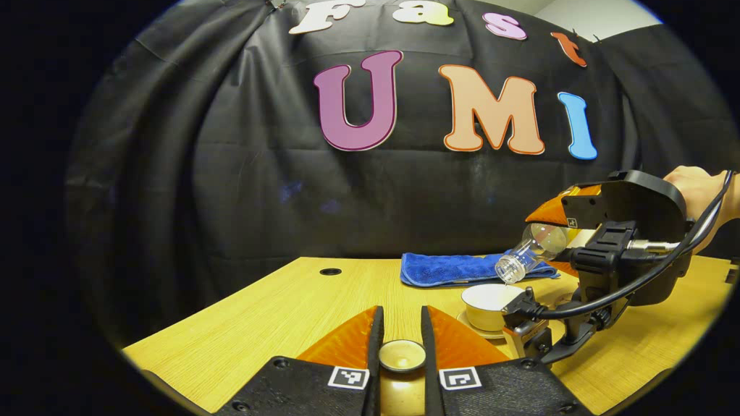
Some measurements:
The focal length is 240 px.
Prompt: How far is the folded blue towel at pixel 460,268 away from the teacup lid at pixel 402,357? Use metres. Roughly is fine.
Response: 0.34 metres

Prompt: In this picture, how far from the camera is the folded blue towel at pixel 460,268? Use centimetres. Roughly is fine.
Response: 40 centimetres

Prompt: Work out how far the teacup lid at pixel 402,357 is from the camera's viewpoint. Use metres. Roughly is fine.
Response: 0.10 metres

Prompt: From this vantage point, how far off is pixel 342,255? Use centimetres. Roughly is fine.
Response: 67 centimetres

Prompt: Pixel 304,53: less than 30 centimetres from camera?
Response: no

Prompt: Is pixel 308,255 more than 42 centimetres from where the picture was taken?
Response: yes

